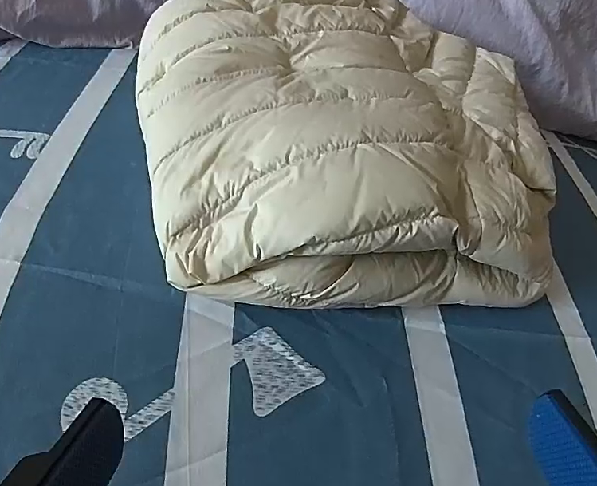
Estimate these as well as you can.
Find a paler lilac pillow and give the pixel. 553,4
